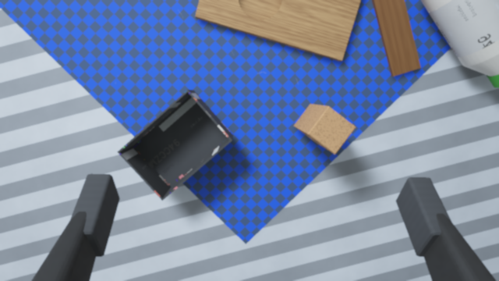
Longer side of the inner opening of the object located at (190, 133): 8.3 centimeters
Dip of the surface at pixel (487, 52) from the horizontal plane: 40°
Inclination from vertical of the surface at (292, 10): 90°
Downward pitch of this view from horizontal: 83°
